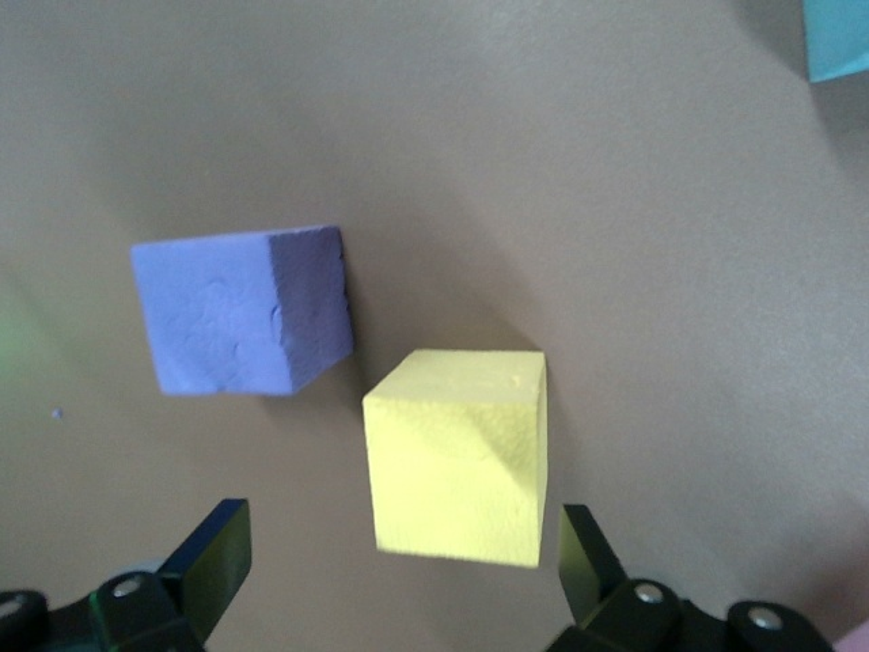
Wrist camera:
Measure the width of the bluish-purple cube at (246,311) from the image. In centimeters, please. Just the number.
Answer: 8
